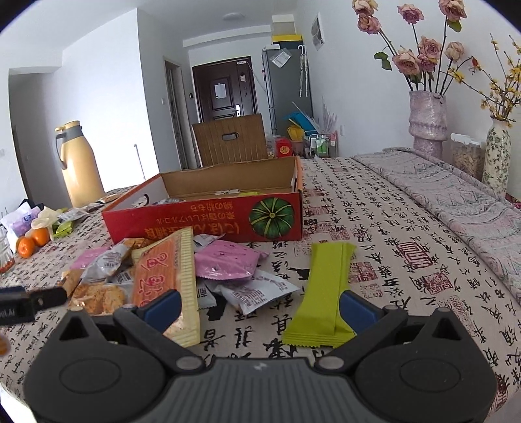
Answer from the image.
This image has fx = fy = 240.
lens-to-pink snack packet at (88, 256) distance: 0.312 meters
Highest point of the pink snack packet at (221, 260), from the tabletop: 0.037 meters
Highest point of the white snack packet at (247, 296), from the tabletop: 0.022 meters
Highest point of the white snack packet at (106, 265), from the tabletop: 0.042 meters
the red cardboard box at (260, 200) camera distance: 0.295 meters
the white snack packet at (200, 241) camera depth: 0.287 meters
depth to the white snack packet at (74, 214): 0.511 meters
